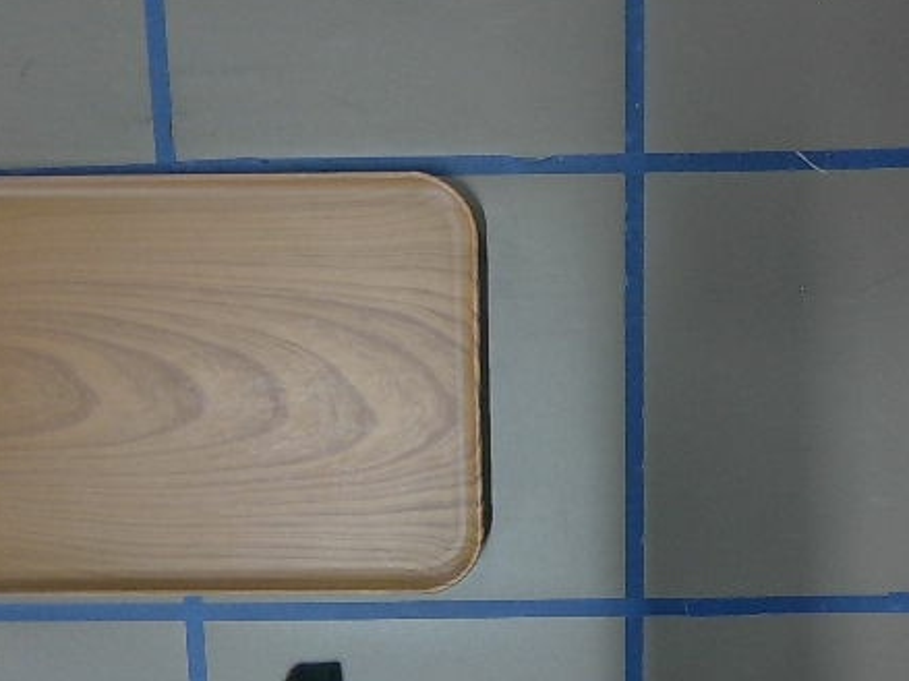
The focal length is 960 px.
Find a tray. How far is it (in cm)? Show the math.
Position in the image: (174, 381)
Opposite edges: (186, 176), (186, 590)
Size in the image = 590 - 176 = 414 px
True size: about 22.4 cm
Distance = focal length * true size / size in the image = 960 * 22.4 / 414 = 51.9 cm
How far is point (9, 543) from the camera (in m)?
0.523
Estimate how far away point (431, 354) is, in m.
0.508
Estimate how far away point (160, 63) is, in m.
0.492
